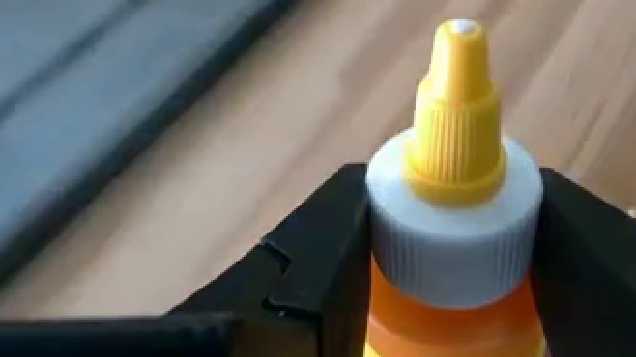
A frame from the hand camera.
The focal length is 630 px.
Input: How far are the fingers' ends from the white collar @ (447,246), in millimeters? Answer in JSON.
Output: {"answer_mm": 26}
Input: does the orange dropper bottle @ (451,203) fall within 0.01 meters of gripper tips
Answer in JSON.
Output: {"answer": false}
